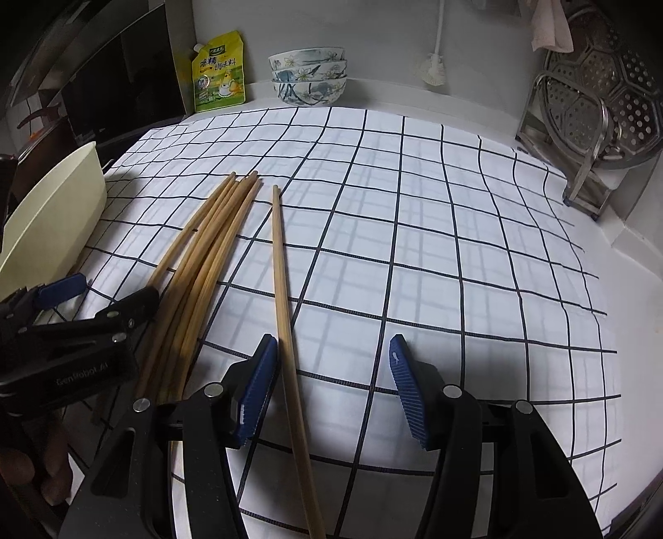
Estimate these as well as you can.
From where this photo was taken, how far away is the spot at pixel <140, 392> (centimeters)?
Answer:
roughly 10.2 centimeters
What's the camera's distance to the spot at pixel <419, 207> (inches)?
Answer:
roughly 7.4 inches
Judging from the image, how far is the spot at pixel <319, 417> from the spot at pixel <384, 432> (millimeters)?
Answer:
roughly 31 millimeters
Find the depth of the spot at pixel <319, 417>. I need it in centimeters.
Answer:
roughly 10.6 centimeters
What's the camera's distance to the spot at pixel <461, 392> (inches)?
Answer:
roughly 2.9 inches
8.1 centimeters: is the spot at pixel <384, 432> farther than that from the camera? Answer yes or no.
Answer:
yes
